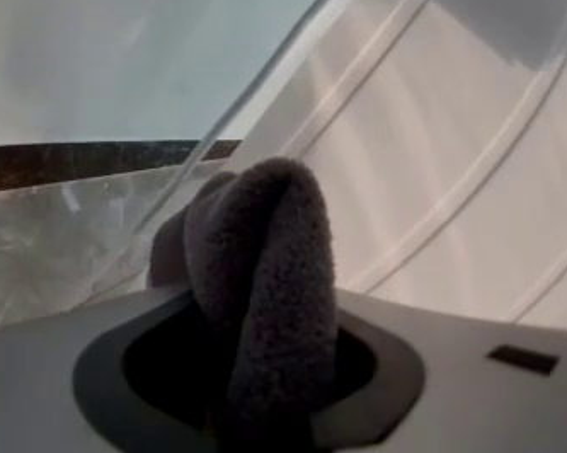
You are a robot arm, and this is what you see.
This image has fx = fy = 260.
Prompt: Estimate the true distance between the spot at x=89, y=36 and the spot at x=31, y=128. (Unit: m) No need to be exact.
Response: 0.15 m

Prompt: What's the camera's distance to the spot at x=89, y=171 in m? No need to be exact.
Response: 0.39 m

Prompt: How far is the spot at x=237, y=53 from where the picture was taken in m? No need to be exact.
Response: 0.44 m

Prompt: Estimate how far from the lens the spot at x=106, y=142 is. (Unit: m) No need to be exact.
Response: 0.37 m

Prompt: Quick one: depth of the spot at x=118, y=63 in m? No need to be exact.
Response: 0.26 m

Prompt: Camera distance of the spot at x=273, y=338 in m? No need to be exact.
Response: 0.07 m

